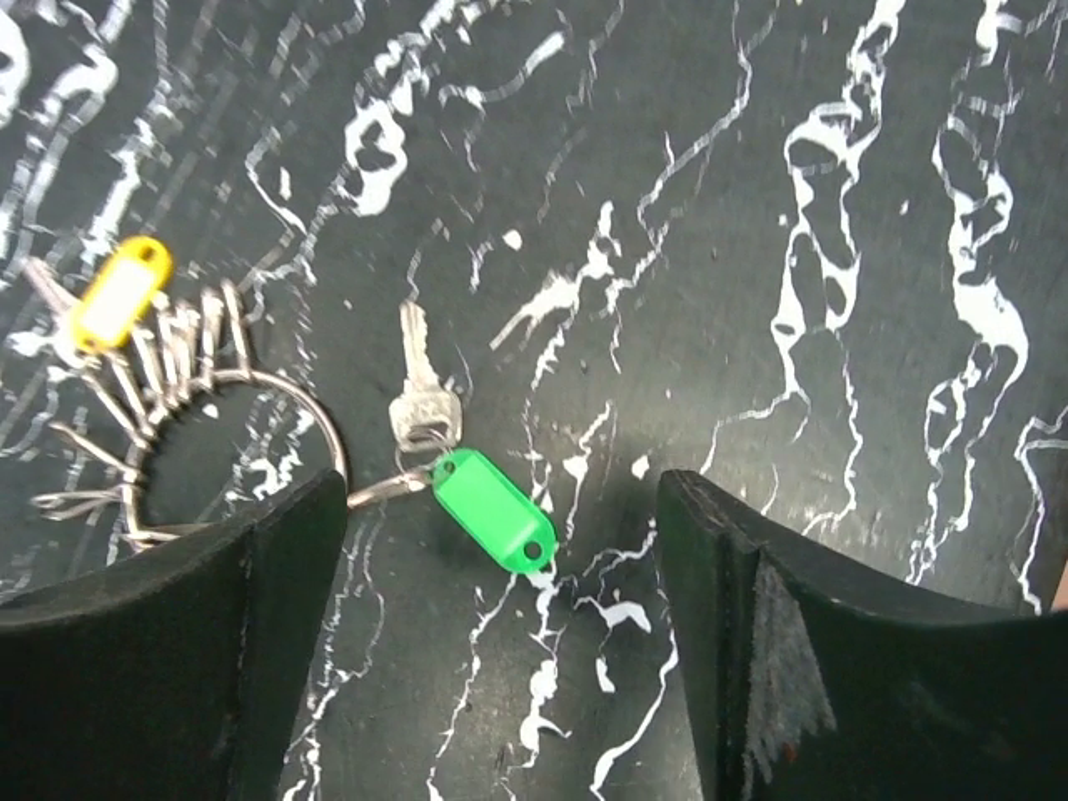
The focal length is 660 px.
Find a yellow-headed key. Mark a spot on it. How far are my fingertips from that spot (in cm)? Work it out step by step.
Where the fingertips would meet: at (499, 480), depth ≈ 14.9 cm
Yellow-headed key: at (136, 274), depth ≈ 24.4 cm
Forward = object depth − fingertip depth = 24.4 − 14.9 = 9.5 cm
Right of the fingertips ≈ -14.2 cm
Down from the fingertips ≈ -6.6 cm
Distance = √(forward² + right² + down²) = √(9.5² + (-14.2)² + (-6.6)²) = 18.3 cm
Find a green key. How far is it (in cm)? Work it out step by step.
Location: (476, 493)
Edges: (441, 459), (545, 563)
Size in pixels = √((545 − 441)² + (563 − 459)²) = 147 px
True size ≈ 4.9 cm
Depth = focal length × true size / size in pixels = 660 × 4.9 / 147 = 22.0 cm
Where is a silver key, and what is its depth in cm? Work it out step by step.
Location: (424, 416)
Edges: (425, 312), (425, 449)
Size in pixels = 449 − 312 = 137 px
True size ≈ 4.8 cm
Depth = focal length × true size / size in pixels = 660 × 4.8 / 137 = 23.1 cm
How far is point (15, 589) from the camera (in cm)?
23.8
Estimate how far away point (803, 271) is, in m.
0.22
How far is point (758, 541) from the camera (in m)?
0.10
